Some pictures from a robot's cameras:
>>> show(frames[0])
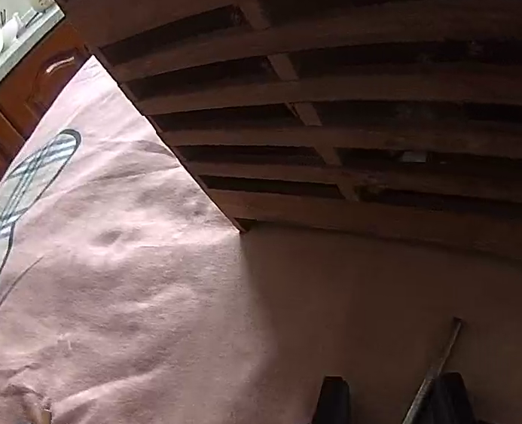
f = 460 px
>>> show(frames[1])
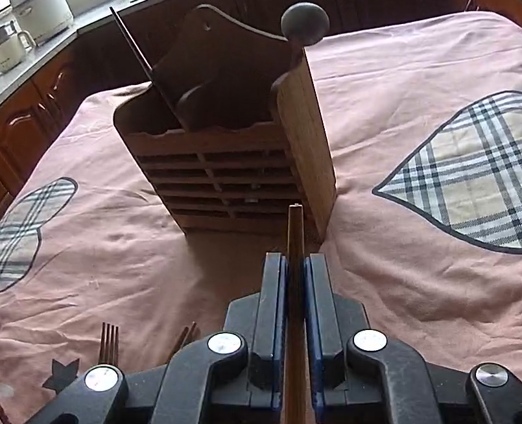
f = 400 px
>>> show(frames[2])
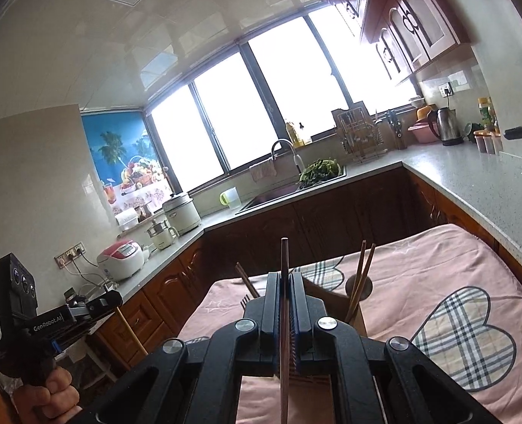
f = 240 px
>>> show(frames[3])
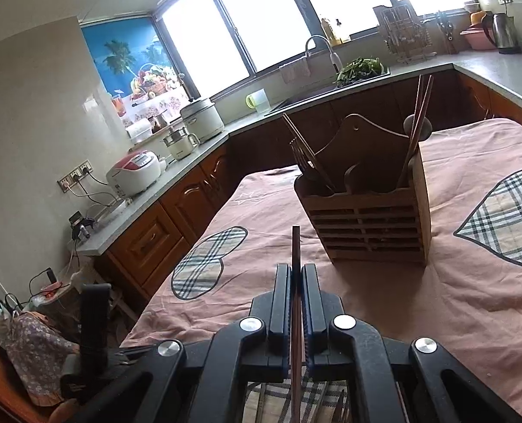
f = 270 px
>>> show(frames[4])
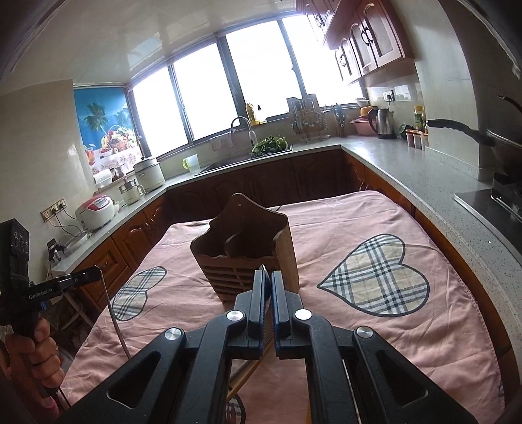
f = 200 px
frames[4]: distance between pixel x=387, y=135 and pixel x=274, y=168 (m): 0.865
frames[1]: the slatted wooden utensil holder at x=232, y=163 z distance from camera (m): 0.288
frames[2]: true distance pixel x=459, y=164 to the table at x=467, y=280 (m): 0.661
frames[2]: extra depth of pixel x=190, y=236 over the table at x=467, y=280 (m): 1.396
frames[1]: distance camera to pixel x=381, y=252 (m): 0.292
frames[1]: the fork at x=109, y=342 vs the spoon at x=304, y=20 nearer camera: spoon
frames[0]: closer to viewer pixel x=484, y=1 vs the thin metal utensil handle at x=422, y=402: pixel x=484, y=1
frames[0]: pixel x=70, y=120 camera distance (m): 0.423
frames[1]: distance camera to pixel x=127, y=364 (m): 0.292
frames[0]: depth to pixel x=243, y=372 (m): 0.148
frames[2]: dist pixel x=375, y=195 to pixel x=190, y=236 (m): 1.299
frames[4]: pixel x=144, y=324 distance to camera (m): 0.330
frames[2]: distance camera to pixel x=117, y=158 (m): 1.924
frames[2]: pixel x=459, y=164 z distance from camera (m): 0.685
